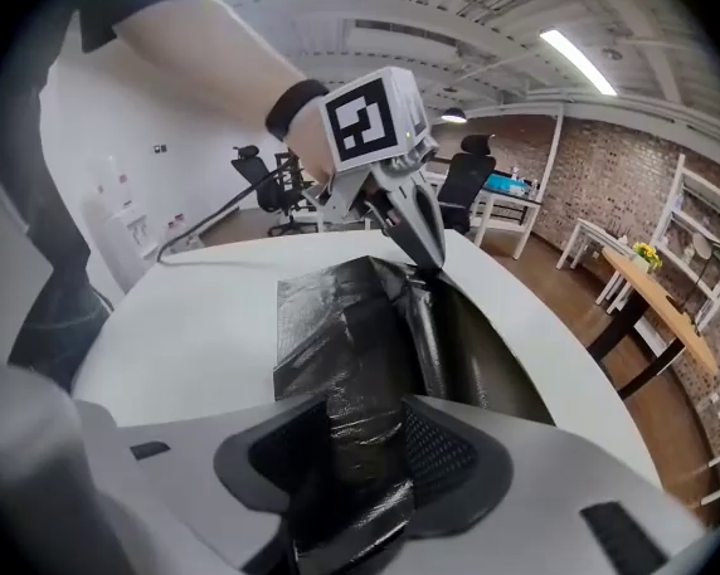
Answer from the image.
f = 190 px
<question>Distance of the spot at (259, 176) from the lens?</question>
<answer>The depth is 6.4 feet.</answer>
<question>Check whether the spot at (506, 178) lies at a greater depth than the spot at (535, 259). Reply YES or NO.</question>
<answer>NO.</answer>
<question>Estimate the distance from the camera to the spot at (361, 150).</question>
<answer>The camera is 0.4 feet from the spot at (361, 150).</answer>
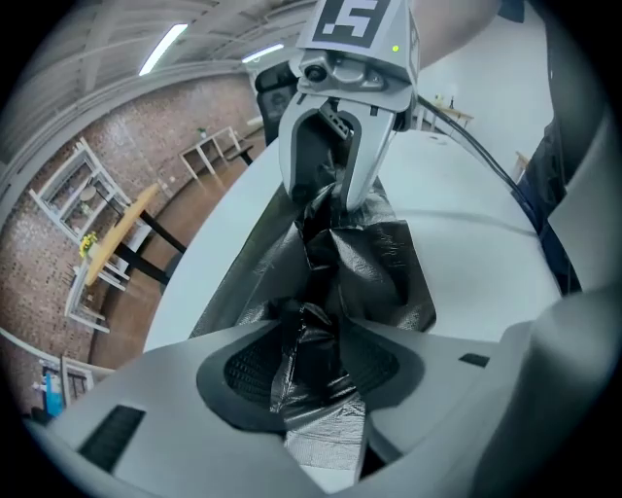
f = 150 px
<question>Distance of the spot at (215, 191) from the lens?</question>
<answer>The depth is 6.9 feet.</answer>
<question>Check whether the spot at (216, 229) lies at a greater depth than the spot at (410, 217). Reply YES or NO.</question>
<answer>YES.</answer>
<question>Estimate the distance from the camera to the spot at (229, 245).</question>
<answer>The camera is 0.6 feet from the spot at (229, 245).</answer>
